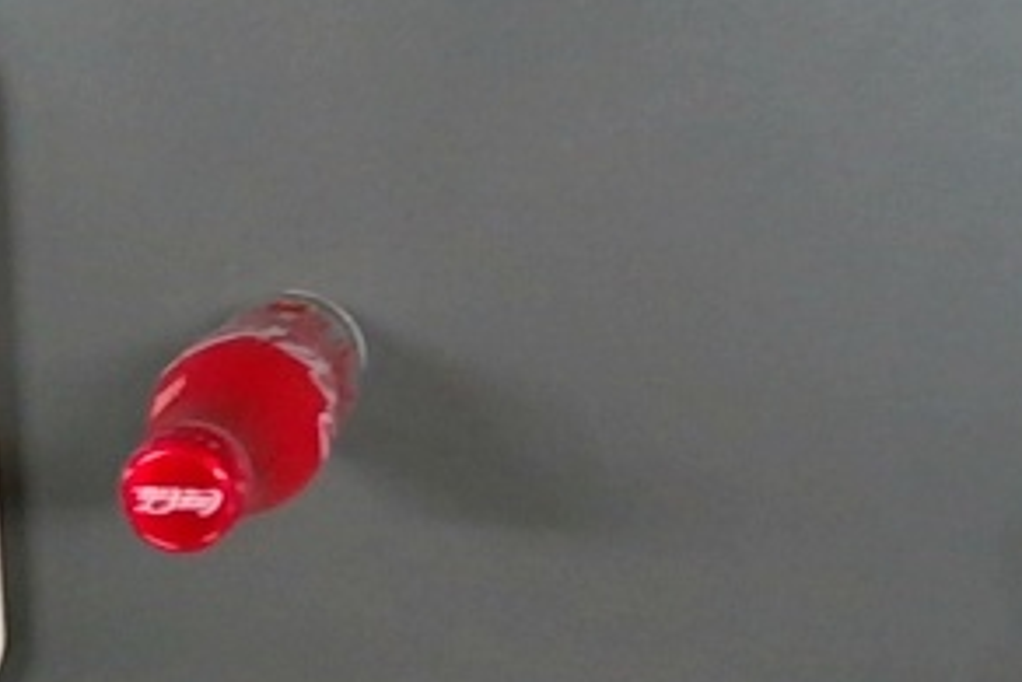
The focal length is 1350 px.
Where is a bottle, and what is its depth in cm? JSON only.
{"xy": [246, 414], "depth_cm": 35.0}
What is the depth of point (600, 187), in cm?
47.9
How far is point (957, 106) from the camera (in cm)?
47.5
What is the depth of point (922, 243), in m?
0.484
